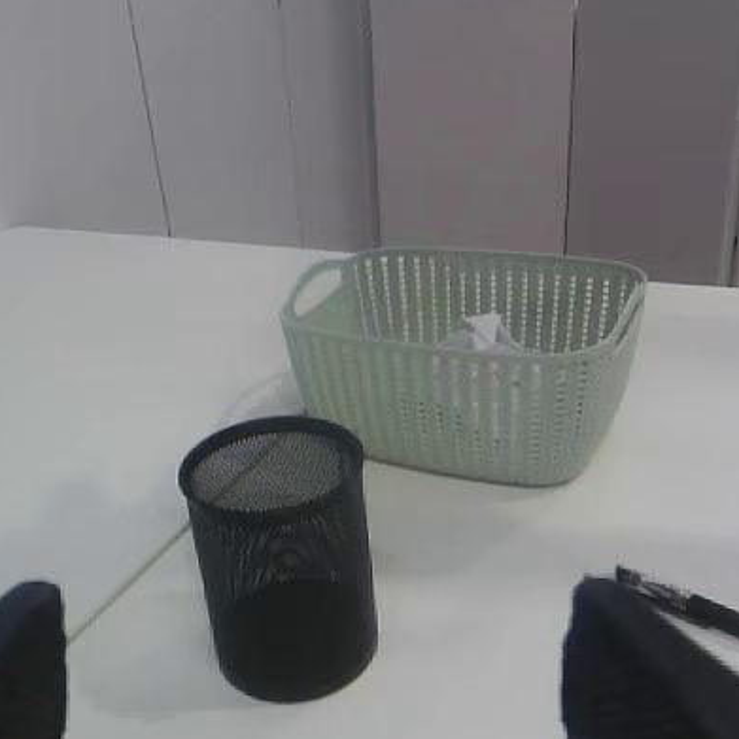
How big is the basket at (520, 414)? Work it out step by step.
Real size ≈ 20.3 cm
Opposite edges: (288, 347), (625, 378)
Size in pixels = √((625 − 288)² + (378 − 347)²) = 338 px
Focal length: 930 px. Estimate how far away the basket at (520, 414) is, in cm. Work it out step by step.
Depth = focal length × real size ÷ size in pixels = 930 × 20.3 ÷ 338 = 55.9 cm
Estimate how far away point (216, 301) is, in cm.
87.9
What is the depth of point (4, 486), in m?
0.619
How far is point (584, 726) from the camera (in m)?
0.113
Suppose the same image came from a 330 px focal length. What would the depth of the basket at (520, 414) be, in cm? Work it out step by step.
Depth = focal length × real size ÷ size in pixels = 330 × 20.3 ÷ 338 = 19.8 cm
